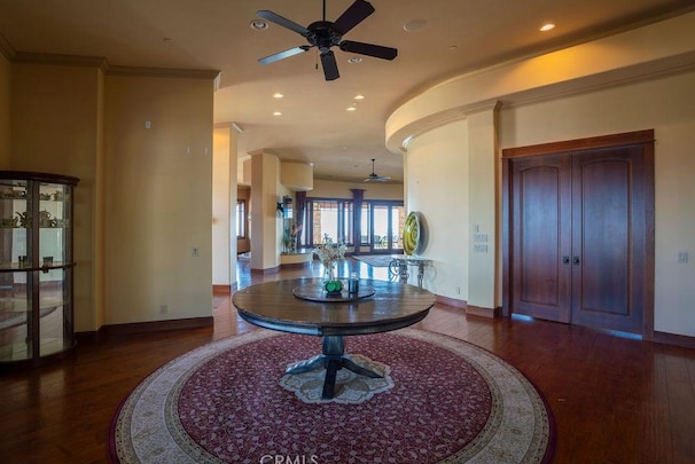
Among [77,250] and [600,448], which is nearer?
[600,448]

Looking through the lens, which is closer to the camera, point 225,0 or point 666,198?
point 225,0

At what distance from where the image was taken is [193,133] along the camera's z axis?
4626 millimetres

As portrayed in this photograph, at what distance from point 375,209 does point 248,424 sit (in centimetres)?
1323

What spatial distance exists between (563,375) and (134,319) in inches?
190

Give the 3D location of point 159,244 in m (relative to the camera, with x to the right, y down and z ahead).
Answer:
(-2.42, 0.16, 4.53)

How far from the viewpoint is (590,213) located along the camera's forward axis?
14.7 feet

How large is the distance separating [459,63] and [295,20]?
231cm

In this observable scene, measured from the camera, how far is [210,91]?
4681 mm

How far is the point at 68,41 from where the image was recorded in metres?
3.76

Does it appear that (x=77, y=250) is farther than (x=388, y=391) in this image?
Yes

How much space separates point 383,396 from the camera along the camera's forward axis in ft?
8.93

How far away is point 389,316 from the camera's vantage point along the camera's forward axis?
2.42 meters

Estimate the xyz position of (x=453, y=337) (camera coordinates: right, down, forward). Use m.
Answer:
(1.27, 1.26, 4.21)

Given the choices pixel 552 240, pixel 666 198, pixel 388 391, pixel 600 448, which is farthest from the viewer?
pixel 552 240

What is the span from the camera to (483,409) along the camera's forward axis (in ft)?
8.38

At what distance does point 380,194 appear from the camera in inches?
600

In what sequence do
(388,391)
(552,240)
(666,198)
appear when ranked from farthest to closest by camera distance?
(552,240) > (666,198) > (388,391)

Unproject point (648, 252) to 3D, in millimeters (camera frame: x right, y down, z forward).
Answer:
(3461, 235, 4032)

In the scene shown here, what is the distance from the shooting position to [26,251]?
11.5 ft

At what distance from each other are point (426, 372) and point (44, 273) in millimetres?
3934

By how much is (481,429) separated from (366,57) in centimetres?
406

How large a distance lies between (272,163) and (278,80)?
17.2 feet
